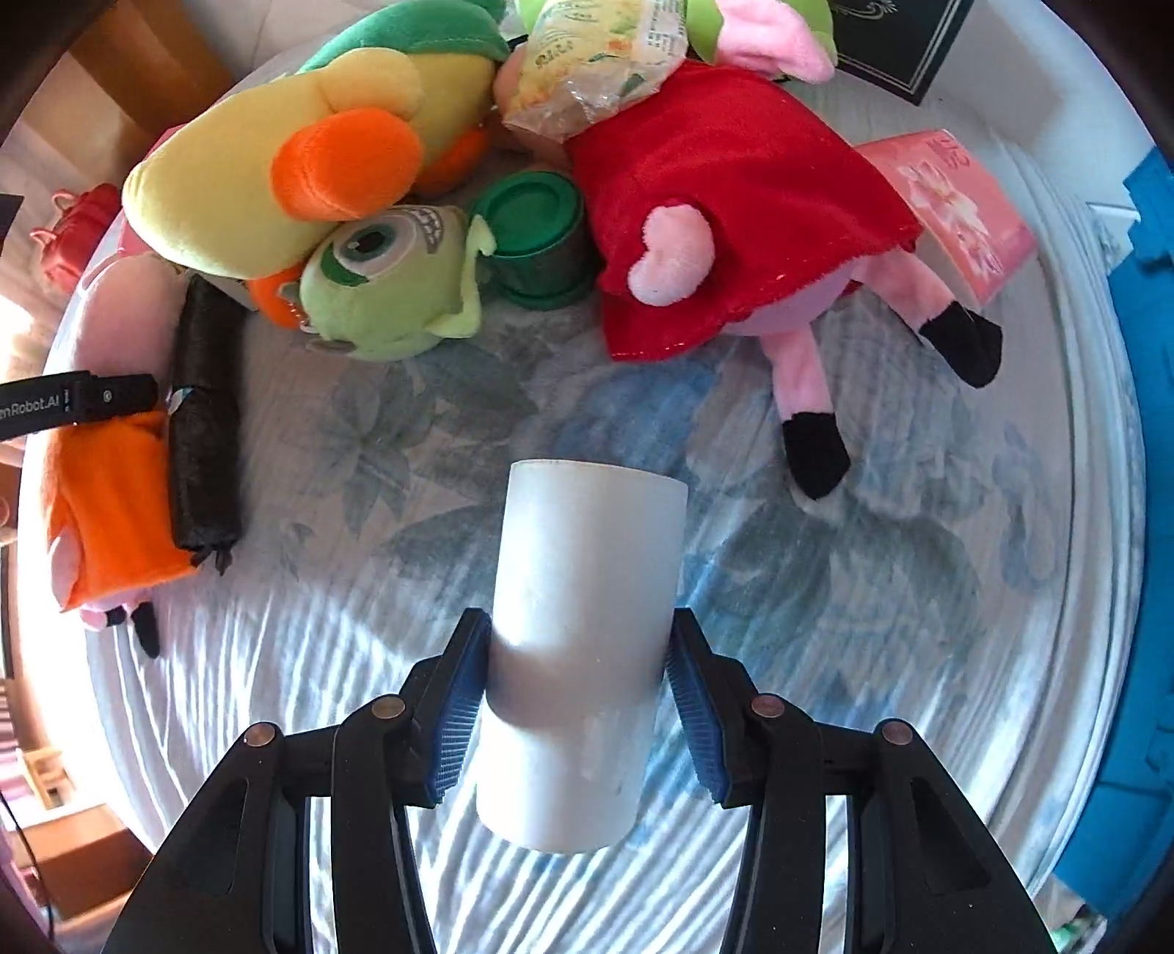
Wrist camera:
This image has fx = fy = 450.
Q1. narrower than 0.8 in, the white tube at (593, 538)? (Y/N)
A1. N

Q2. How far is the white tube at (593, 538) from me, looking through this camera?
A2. It's about 0.091 m away.

